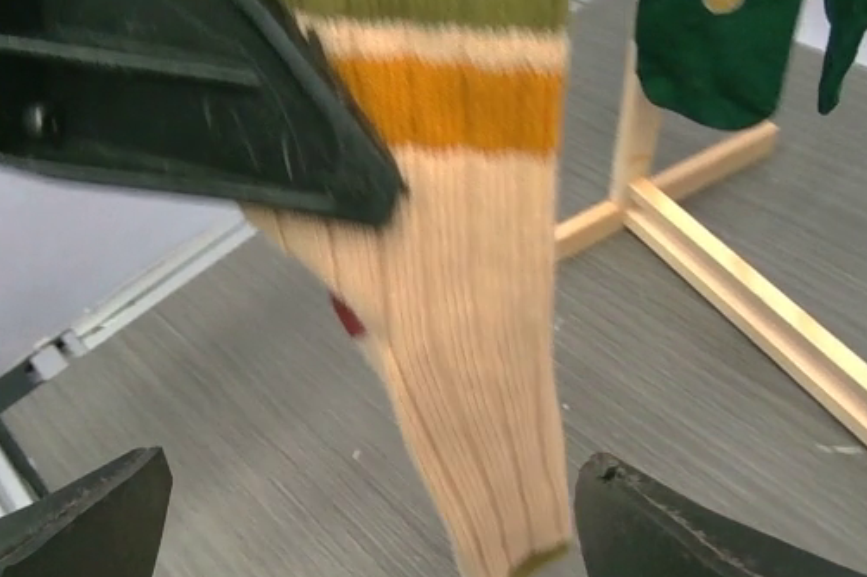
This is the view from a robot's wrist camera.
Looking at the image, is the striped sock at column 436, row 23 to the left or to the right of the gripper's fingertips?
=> Right.
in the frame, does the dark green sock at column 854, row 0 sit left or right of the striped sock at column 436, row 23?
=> Right.
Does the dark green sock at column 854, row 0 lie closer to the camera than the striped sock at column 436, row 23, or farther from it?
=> Farther.
